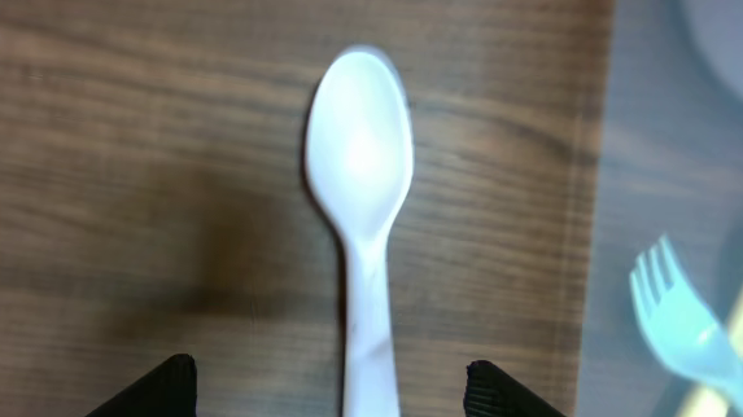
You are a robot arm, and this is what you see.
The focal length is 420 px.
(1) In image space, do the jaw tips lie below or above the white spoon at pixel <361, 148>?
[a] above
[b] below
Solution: [b]
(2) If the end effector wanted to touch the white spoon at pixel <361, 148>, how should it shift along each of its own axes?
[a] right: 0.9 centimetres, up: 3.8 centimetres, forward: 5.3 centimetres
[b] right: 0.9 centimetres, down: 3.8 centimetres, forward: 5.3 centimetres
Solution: [a]
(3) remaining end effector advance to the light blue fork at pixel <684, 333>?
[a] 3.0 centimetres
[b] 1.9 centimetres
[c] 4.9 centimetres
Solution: [c]
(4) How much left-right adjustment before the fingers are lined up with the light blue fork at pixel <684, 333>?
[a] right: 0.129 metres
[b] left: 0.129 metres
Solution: [a]
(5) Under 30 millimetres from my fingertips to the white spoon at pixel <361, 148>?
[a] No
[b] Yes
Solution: [a]
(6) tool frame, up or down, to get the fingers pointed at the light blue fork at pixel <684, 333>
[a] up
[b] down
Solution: [b]
